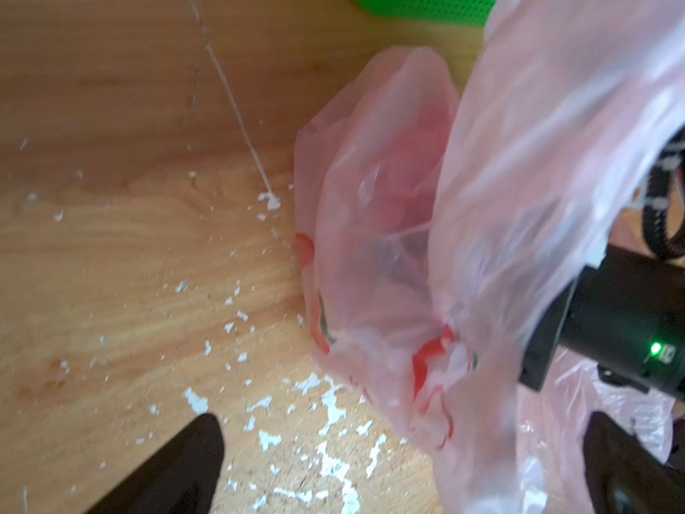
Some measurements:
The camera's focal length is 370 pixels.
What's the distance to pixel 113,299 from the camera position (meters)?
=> approx. 0.265 m
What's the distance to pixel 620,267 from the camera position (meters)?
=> approx. 0.150 m
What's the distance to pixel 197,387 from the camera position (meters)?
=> approx. 0.276 m
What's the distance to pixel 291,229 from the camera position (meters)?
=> approx. 0.298 m
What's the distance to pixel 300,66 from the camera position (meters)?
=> approx. 0.307 m
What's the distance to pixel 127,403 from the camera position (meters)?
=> approx. 0.265 m
